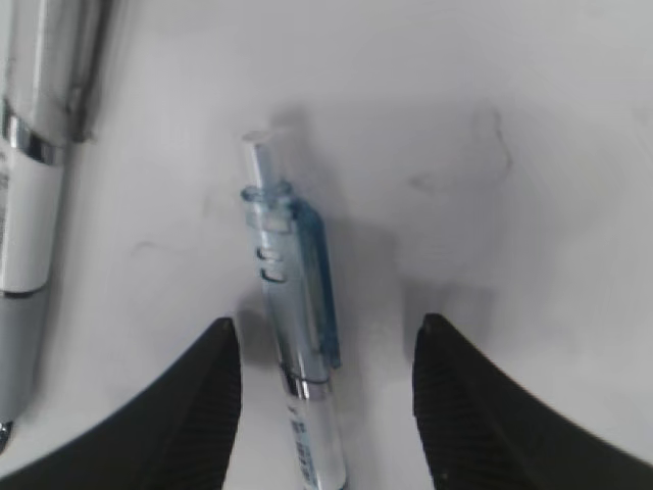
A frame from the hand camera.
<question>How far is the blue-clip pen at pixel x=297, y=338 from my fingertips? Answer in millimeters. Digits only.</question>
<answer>10</answer>
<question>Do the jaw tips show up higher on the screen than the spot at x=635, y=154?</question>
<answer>no</answer>
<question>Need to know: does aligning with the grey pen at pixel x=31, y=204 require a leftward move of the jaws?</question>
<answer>yes</answer>
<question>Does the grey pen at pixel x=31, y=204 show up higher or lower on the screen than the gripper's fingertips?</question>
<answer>higher</answer>
